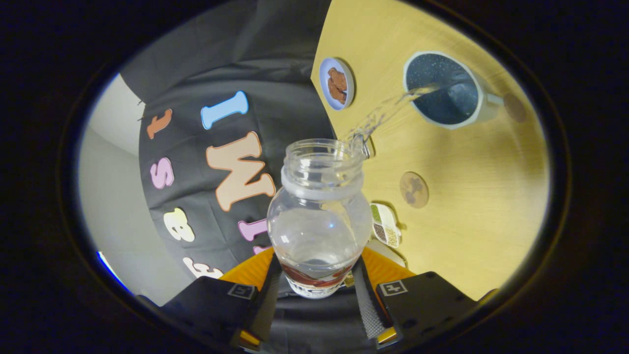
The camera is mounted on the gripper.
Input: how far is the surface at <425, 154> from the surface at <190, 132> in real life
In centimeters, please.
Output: 110.4
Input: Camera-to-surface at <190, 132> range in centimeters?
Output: 69.6
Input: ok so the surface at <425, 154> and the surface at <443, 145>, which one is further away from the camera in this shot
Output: surface at <425, 154>
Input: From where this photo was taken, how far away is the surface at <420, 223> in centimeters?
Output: 29.2
